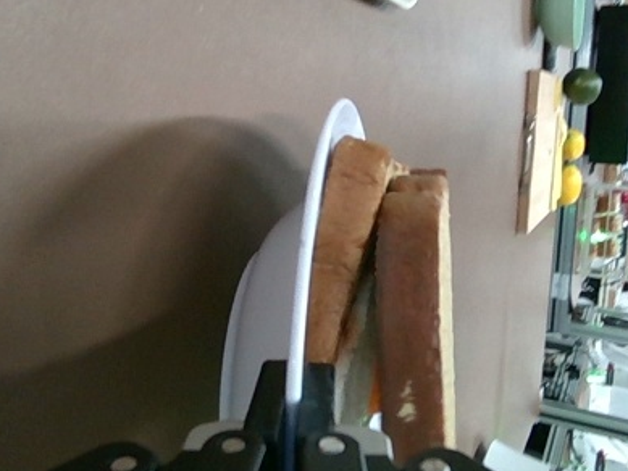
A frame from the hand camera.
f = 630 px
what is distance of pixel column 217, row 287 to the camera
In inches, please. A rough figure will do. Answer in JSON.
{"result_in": 10}
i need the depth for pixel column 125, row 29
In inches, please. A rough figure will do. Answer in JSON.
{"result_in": 7}
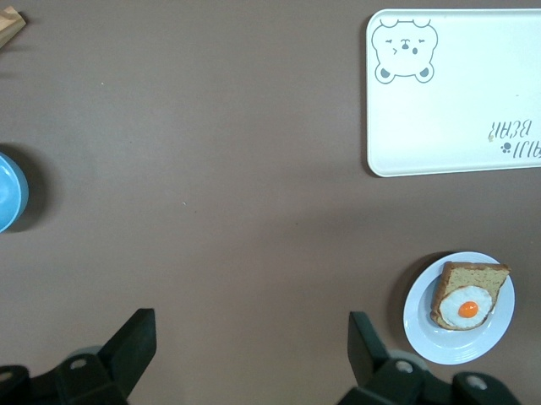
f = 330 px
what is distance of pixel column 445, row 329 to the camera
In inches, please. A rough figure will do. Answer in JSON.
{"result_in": 24}
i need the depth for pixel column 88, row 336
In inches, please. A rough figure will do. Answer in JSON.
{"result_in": 22}
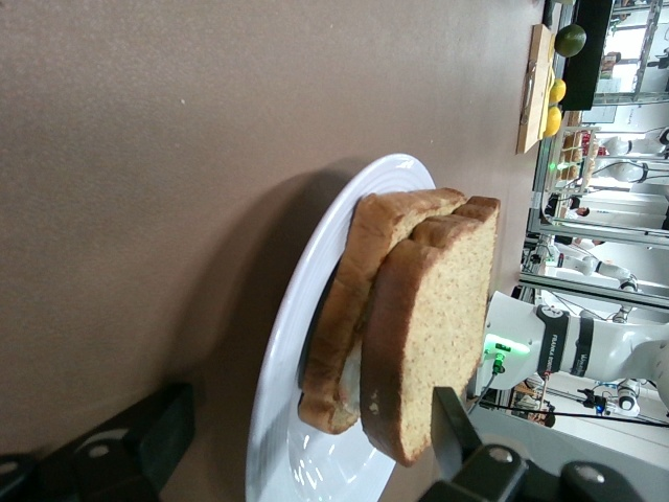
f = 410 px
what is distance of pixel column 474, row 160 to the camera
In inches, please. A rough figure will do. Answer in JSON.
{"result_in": 20}
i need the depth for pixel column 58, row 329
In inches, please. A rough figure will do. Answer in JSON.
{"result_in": 4}
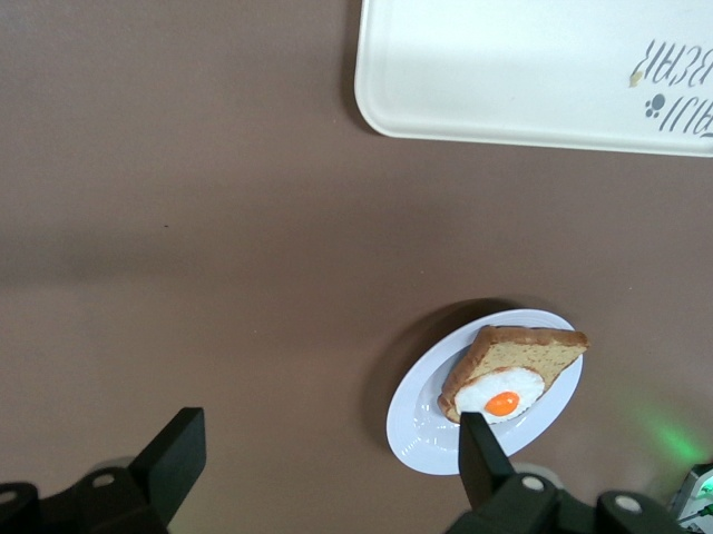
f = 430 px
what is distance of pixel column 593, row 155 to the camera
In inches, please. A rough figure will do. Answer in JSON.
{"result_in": 15}
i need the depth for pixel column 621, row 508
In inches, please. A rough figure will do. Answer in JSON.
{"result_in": 4}
